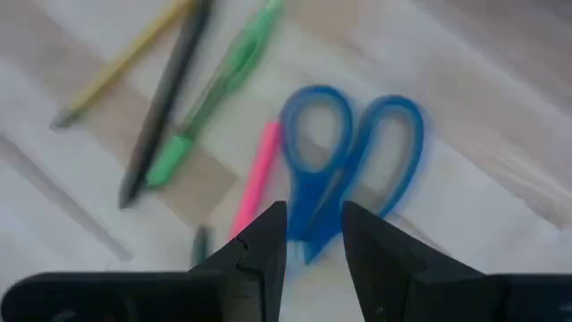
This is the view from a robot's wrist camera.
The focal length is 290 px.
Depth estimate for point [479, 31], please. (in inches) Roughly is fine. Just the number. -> 6
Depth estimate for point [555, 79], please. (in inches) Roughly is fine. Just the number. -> 5
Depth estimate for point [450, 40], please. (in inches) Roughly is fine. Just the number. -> 6
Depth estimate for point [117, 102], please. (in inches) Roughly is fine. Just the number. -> 8
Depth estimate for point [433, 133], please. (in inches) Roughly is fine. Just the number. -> 6
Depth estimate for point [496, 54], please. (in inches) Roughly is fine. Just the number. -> 6
